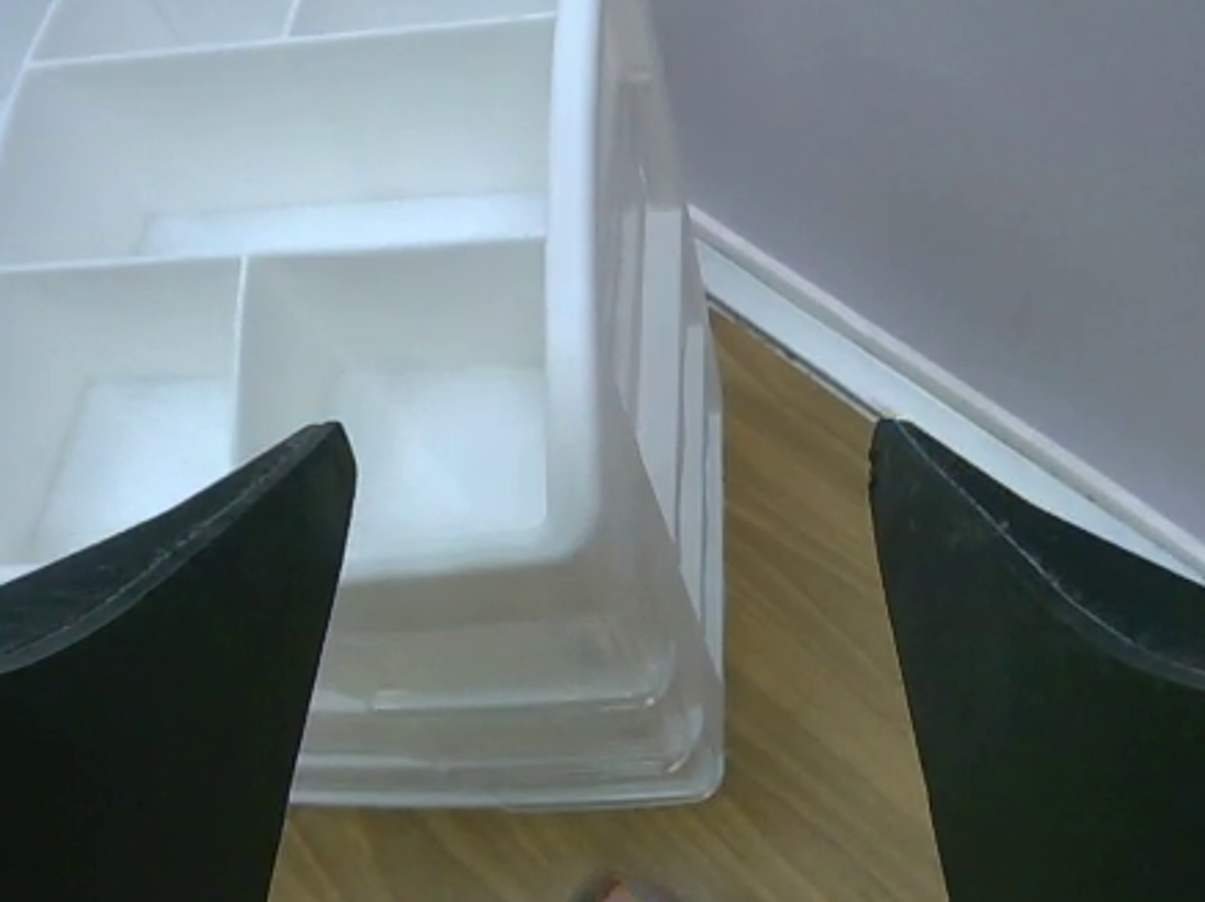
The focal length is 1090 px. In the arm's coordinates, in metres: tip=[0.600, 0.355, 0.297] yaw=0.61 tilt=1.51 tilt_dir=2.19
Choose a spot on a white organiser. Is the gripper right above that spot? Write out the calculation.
White organiser: pixel (166, 164)
Spot straight below the gripper: (741, 841)
Gap right in the image: about -0.118 m
Gap up in the image: about 0.113 m
Image right, in the arm's axes = (cos(yaw), sin(yaw)) = (cos(0.61), sin(0.61)) = (0.820, 0.573)
Image up, in the arm's axes = (-sin(yaw), cos(yaw)) = (-0.573, 0.820)
Move = gap right * image right + gap up * image up = -0.118 * (0.820, 0.573) + 0.113 * (-0.573, 0.820) = (-0.162, 0.025) m
New position = tip + move = (0.600, 0.355) + (-0.162, 0.025) = (0.438, 0.380) m
Distance to move = sqrt((-0.162)^2 + 0.025^2) = 0.164 m
Lined up (within 0.02 m)? 0.164 >= 0.02, so no
